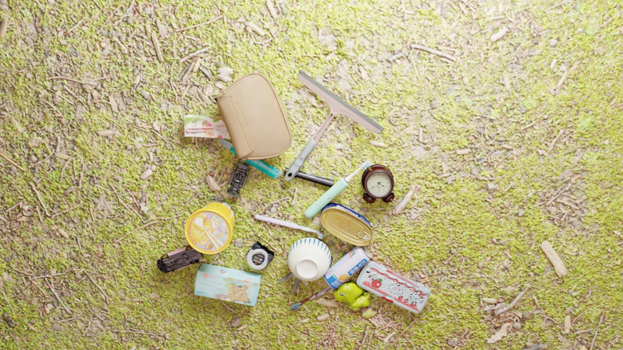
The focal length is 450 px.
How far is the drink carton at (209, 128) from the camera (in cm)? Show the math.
Opposite edges: (183, 125), (226, 127)
Real size across the view ≈ 10.7 cm
Apparent size = √((226 − 183)² + (127 − 125)²) = 43 px
Distance from the camera = focal length × real size / apparent size = 450 × 10.7 / 43 = 112.0 cm
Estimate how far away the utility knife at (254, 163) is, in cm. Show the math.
Opposite edges: (219, 141), (281, 175)
Real size across the view ≈ 18.3 cm
Apparent size = √((281 − 219)² + (175 − 141)²) = 71 px
Distance from the camera = focal length × real size / apparent size = 450 × 18.3 / 71 = 116.0 cm
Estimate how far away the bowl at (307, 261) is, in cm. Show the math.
Opposite edges: (287, 259), (332, 259)
Real size across the view ≈ 11.7 cm
Apparent size = 332 − 287 = 45 px
Distance from the camera = focal length × real size / apparent size = 450 × 11.7 / 45 = 117.0 cm
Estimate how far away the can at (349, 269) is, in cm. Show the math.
Opposite edges: (327, 283), (366, 250)
Real size across the view ≈ 13.6 cm
Apparent size = √((366 − 327)² + (283 − 250)²) = 51 px
Distance from the camera = focal length × real size / apparent size = 450 × 13.6 / 51 = 120.0 cm
